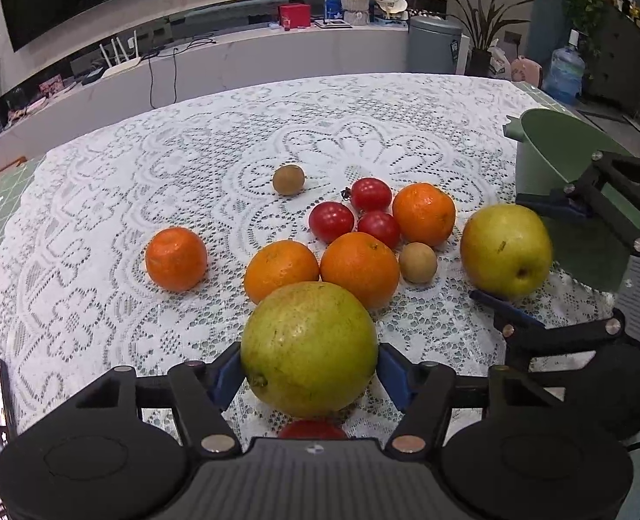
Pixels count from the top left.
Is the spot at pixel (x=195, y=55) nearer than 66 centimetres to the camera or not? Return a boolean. False
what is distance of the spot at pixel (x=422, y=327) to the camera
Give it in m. About 0.194 metres.
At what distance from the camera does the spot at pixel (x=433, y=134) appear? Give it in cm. About 34.8 centimetres.
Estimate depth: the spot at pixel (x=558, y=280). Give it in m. About 0.212 metres.
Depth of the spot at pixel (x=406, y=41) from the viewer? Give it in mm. About 1328 millimetres.
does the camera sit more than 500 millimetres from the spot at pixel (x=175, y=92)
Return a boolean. True
